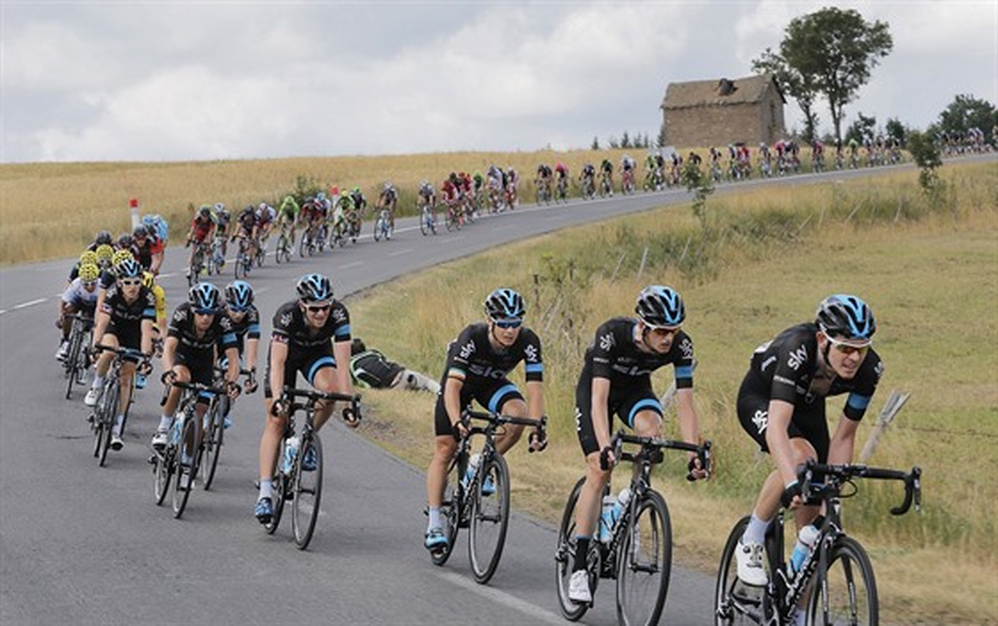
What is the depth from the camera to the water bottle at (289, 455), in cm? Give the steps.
Opposite edges: (294, 436), (285, 474)
Real span across the view ≈ 27.9 cm
Apparent span = √((294 - 285)² + (474 - 436)²) = 39 px
Focal length ≈ 1520 px
Depth = focal length × real span / apparent span = 1520 × 27.9 / 39 = 1087.4 cm
